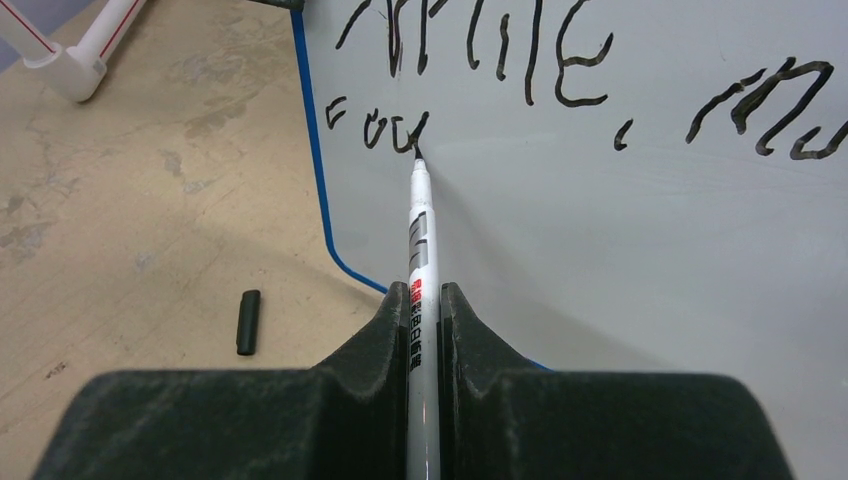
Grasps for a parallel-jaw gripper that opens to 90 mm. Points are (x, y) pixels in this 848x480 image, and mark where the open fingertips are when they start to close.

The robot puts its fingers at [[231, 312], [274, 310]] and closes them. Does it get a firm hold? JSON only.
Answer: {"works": true}

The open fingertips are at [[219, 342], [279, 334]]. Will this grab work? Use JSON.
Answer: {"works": true}

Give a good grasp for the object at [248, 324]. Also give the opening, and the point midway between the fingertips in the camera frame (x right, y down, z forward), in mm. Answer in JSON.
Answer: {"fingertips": [[226, 327], [274, 321]], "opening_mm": 34, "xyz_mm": [-120, 51, 285]}

